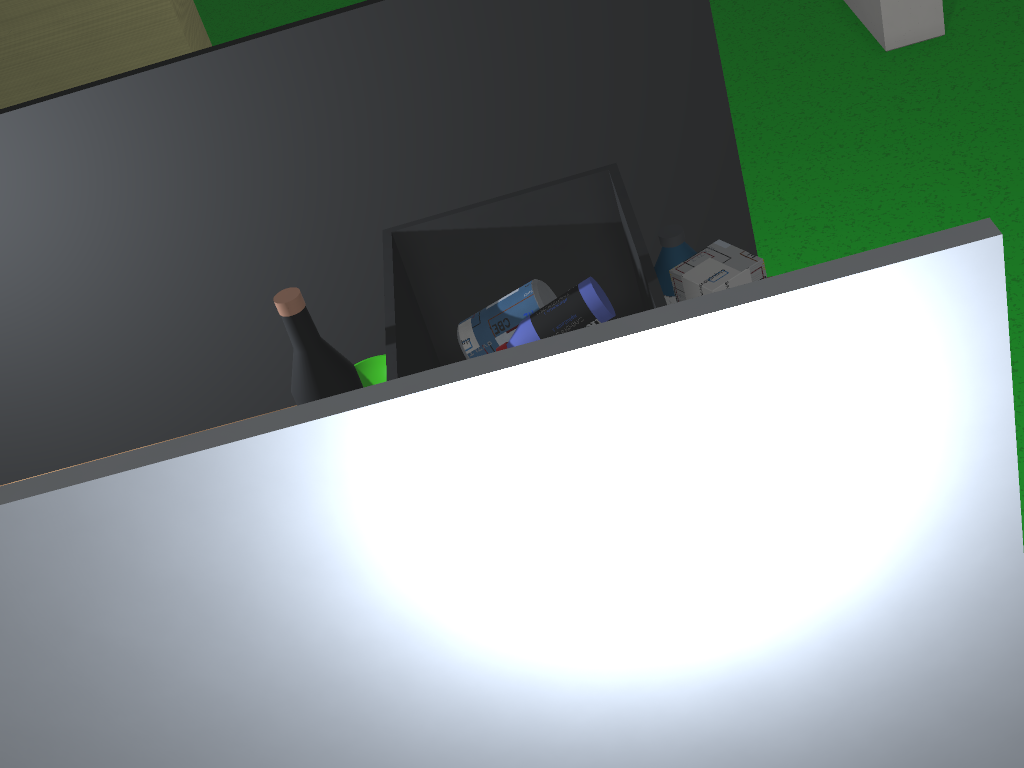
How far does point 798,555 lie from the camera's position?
0.896 m

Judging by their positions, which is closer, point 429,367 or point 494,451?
point 494,451

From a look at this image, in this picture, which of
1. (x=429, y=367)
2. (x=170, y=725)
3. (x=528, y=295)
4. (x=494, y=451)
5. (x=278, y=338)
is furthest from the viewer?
(x=278, y=338)

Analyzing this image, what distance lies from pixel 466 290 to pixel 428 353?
0.319ft

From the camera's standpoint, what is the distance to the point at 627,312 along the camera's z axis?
177.4 centimetres

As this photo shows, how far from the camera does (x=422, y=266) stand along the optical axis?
170.7 centimetres

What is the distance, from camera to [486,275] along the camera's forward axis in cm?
172.3

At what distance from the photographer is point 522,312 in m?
1.509

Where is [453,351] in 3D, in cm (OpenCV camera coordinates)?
(-7.7, -4.3, 178.3)

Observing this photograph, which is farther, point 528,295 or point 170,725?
point 528,295

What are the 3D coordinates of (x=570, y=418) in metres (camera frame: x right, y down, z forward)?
(0.035, 0.021, 0.817)

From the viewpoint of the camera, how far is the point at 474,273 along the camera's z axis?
172.0 centimetres

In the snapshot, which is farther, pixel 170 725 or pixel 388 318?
pixel 388 318

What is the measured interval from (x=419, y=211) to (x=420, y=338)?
0.287m

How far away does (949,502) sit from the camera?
2.887ft

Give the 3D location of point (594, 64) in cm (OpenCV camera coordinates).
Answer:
(10.8, -42.0, 178.8)

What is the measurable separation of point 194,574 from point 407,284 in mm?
863

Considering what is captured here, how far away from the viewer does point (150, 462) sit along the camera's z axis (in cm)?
81.3

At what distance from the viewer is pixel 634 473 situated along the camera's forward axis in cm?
84.5

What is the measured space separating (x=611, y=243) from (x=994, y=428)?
0.907 m

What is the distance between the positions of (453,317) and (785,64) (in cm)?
224.3

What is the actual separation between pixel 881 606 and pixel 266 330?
1.236 metres

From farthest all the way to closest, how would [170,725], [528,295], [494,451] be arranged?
[528,295], [170,725], [494,451]
